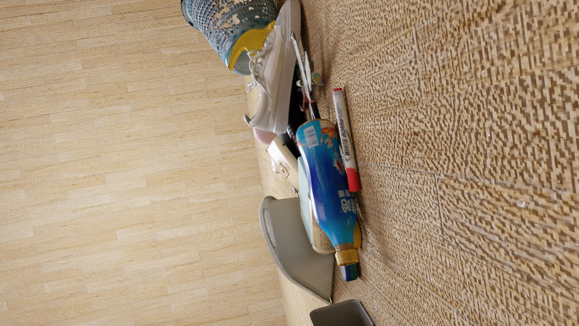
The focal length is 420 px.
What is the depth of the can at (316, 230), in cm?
71.2
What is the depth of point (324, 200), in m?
0.582
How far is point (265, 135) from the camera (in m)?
1.067
